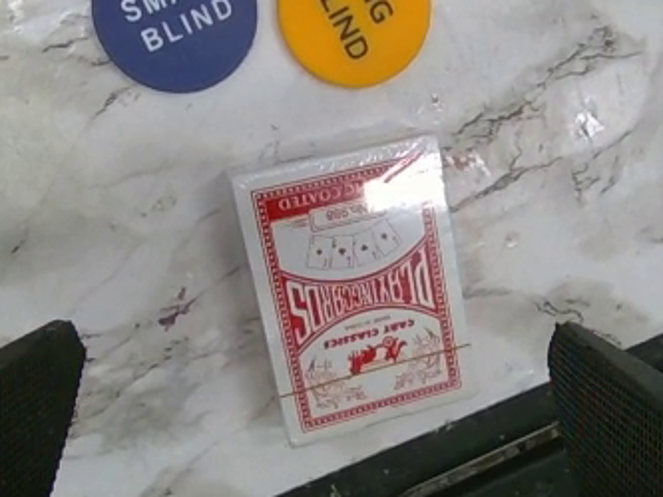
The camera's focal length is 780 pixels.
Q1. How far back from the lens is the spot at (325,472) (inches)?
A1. ~10.9 in

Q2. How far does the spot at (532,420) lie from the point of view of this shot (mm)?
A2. ~295 mm

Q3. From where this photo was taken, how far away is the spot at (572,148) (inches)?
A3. ~10.7 in

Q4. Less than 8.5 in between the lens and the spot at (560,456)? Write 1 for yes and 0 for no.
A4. 0

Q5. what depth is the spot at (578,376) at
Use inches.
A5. ~5.3 in

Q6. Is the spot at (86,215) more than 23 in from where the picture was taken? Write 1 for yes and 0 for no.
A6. 0

